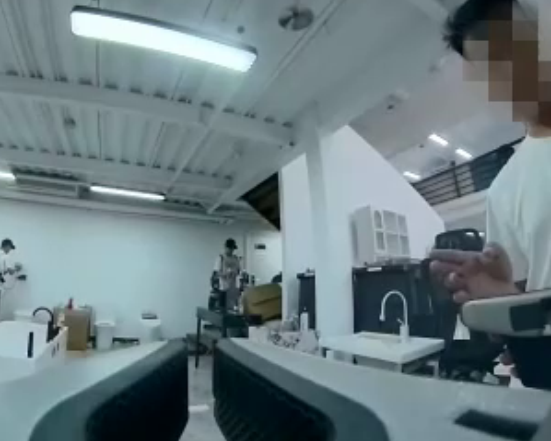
**Question:** Less than 3m between the lens and the surface at (175,67)? (Y/N)
**Answer:** Y

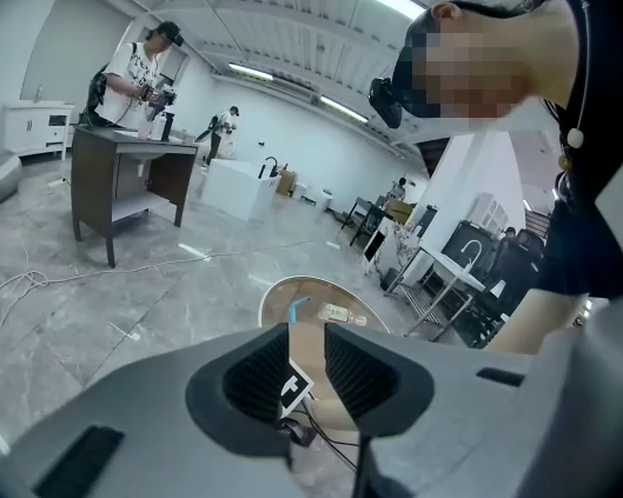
**Question:** Less than 0.5m between the lens and the surface at (189,304)? (Y/N)
**Answer:** N

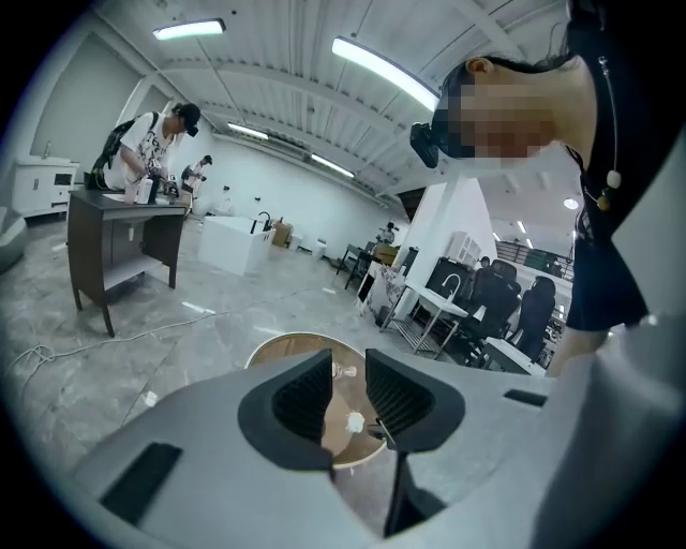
**Question:** Less than 7m between the lens and the surface at (393,188)? (Y/N)
**Answer:** Y

